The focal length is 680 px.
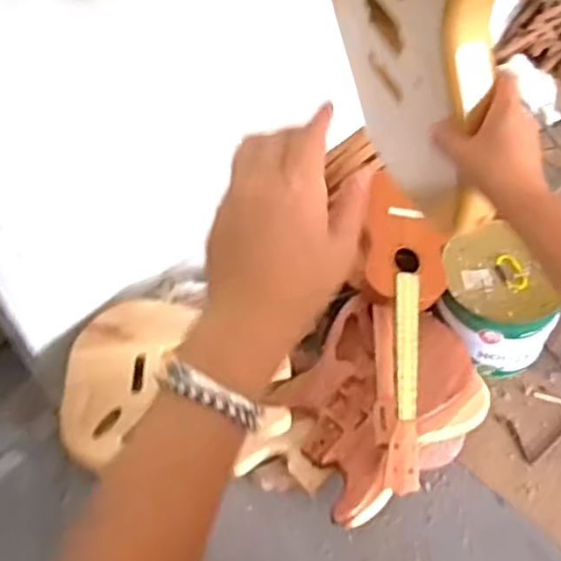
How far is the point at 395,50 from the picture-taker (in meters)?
0.582

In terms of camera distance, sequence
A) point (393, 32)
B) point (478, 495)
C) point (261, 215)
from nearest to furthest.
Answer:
1. point (261, 215)
2. point (393, 32)
3. point (478, 495)

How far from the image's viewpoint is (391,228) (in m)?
1.442

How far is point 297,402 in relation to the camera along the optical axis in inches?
56.77

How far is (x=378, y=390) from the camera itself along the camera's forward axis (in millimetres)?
1468

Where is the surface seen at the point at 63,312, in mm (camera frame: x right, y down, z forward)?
(-407, 49, 1427)

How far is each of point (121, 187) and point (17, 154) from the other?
0.205m

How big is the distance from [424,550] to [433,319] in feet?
1.480

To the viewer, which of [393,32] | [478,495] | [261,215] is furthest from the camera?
[478,495]

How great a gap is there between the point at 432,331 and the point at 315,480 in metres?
0.376

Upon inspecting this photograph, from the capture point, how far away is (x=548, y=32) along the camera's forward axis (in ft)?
7.200

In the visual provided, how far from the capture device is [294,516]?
1461 millimetres

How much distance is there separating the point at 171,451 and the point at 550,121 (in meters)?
2.014

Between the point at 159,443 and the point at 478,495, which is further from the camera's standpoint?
the point at 478,495

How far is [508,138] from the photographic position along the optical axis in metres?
0.487

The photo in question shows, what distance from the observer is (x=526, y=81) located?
2.084m

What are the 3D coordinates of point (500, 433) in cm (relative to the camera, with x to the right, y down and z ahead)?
(48.4, 32.9, 149.3)

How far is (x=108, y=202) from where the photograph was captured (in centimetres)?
127.8

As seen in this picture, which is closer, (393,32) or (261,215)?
(261,215)

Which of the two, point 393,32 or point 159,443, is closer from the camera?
point 159,443

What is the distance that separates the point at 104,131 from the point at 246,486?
76.7cm

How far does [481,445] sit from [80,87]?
1.073 meters

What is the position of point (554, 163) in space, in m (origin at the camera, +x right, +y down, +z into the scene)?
(0.825, -0.349, 1.923)
